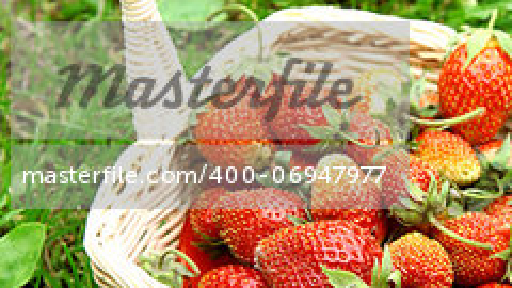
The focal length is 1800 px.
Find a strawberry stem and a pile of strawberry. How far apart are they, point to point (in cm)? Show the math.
Strawberry stem: at (449, 122), depth: about 55.7 cm
Pile of strawberry: at (387, 214), depth: about 54.1 cm
Gap across the image: about 3.3 cm
Depth gap = 55.7 - 54.1 = 1.6 cm
Total distance = sqrt(gap across the image^2 + depth gap^2) = sqrt(3.3^2 + 1.6^2) = 3.7 cm
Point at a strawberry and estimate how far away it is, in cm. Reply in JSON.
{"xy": [321, 274], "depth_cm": 50.7}
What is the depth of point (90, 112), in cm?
64.5
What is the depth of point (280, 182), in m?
0.56
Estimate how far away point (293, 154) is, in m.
0.56
